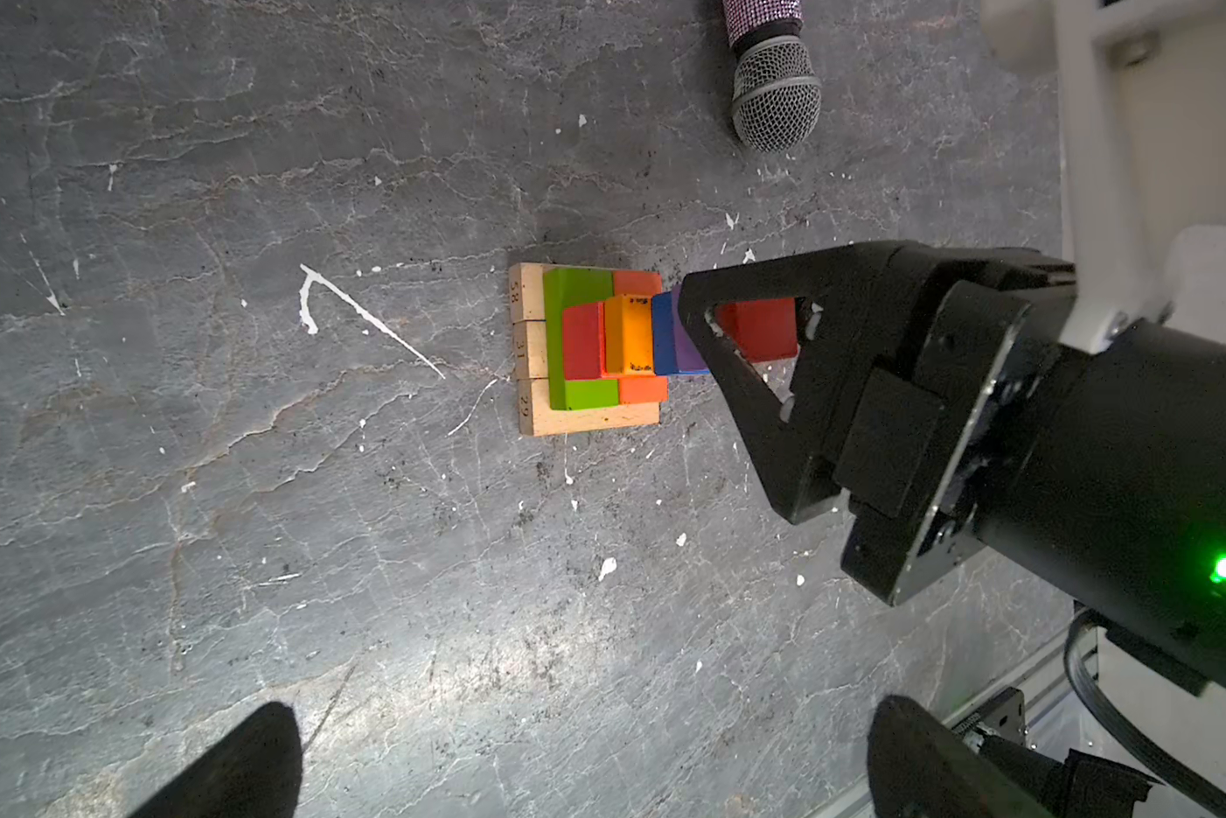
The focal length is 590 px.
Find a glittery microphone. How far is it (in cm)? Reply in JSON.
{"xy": [777, 89], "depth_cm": 32.1}
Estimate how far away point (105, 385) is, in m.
0.198
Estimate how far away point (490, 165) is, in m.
0.274
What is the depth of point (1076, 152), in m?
0.115
